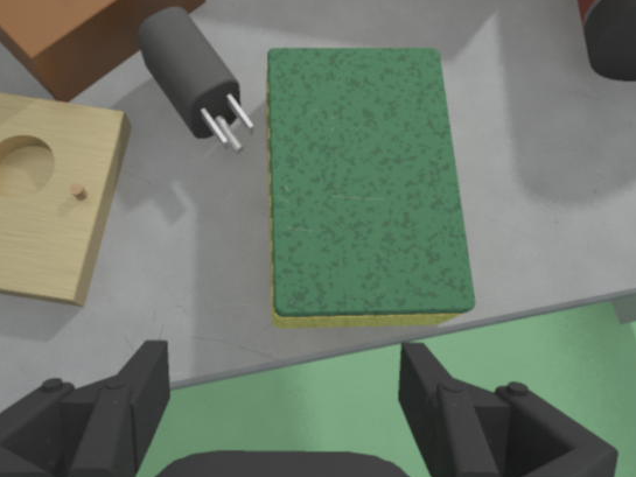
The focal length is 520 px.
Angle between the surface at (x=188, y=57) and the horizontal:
1 deg
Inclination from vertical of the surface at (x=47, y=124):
90 deg
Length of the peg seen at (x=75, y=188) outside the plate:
0.3 inches
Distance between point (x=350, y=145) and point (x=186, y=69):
2.9 inches
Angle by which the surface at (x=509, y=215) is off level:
0 deg
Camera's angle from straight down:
19 deg
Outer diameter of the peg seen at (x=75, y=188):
0.2 inches
